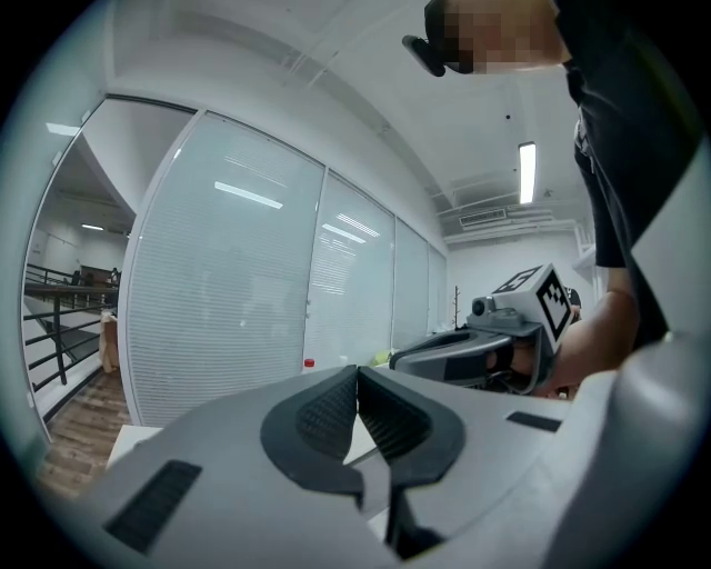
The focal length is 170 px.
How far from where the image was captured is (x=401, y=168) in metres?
2.335

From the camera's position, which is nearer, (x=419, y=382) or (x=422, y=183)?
(x=419, y=382)

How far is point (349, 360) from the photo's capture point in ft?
4.721

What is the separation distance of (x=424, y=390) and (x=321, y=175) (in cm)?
164.9

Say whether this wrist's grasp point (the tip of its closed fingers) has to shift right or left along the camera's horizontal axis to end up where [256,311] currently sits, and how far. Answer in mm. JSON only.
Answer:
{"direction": "left", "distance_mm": 624}

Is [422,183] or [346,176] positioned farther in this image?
[422,183]

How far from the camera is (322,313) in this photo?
50.35 inches

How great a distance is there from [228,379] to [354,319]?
1.082 m

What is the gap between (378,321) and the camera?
174.5 cm

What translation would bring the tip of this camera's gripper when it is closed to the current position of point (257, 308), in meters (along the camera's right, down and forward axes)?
(-0.618, 0.099, 0.844)

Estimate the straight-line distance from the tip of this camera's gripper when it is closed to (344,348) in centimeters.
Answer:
140.5

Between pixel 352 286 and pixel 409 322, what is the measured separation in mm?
1157

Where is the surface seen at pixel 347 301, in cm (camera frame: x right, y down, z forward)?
(-6.9, 15.6, 145.8)

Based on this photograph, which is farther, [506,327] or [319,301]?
[319,301]

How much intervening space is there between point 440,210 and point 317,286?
3396 millimetres

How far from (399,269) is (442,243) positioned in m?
1.967

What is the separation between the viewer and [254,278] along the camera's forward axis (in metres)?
0.954

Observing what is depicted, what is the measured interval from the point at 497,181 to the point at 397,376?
12.113 ft

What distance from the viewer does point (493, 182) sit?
2178 mm

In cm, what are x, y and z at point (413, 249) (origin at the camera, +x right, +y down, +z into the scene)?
(88.1, -51.8, 240.4)

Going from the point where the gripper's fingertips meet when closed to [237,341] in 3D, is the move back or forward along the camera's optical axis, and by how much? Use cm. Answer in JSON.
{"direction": "forward", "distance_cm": 74.4}

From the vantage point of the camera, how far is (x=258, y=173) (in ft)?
3.122

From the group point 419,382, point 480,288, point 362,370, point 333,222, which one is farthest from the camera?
point 480,288

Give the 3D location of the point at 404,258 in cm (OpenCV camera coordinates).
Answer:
(67.7, -34.8, 220.2)

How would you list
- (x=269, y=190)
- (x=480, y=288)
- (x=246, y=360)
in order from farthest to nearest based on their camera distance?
(x=480, y=288), (x=269, y=190), (x=246, y=360)

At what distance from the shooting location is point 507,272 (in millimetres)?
2717

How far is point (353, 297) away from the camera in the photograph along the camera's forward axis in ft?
4.983
